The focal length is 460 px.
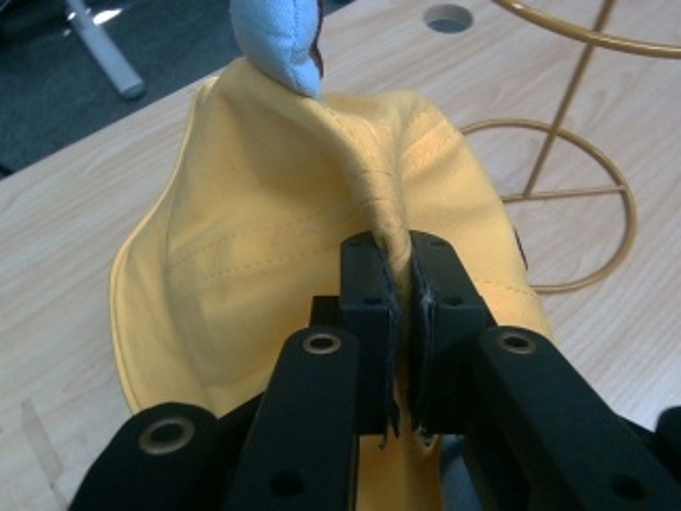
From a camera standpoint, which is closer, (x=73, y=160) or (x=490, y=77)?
(x=73, y=160)

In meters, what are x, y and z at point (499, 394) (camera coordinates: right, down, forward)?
(0.022, 0.020, 0.064)

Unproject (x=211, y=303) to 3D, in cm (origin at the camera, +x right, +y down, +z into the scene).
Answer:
(-4.2, 1.6, 15.1)

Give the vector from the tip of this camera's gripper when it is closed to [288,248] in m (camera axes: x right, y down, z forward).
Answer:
(-0.028, -0.009, 0.031)

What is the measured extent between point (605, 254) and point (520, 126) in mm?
129

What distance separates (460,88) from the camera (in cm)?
40.8

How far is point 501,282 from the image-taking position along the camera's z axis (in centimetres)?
13.6

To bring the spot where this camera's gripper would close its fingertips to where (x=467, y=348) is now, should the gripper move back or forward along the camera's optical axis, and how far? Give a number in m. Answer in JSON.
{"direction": "back", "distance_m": 0.034}

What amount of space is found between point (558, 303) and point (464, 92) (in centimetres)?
20.8

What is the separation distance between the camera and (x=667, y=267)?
0.310 m

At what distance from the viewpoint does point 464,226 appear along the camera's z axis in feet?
0.490

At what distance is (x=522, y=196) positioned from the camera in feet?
1.121

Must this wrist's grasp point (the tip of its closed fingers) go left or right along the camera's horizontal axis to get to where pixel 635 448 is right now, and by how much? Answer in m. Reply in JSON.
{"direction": "right", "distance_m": 0.021}

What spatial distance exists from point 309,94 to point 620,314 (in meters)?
0.272

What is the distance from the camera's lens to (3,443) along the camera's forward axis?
0.888 ft

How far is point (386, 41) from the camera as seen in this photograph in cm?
44.7

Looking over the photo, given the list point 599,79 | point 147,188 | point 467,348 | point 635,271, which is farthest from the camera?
point 599,79

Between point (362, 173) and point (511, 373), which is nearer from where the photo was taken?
point (511, 373)

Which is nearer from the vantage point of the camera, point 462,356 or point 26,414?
point 462,356

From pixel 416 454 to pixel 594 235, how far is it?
0.965 ft

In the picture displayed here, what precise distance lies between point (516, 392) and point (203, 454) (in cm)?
4.1

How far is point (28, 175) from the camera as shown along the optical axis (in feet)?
1.234

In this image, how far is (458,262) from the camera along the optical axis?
94mm

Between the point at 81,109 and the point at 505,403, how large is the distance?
1.503 m

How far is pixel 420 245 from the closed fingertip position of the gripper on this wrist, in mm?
14

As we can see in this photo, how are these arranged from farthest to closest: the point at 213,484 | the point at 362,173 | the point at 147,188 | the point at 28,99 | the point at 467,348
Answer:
the point at 28,99 → the point at 147,188 → the point at 362,173 → the point at 467,348 → the point at 213,484

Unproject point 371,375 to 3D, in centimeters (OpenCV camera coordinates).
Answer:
(0.5, 2.1, 8.1)
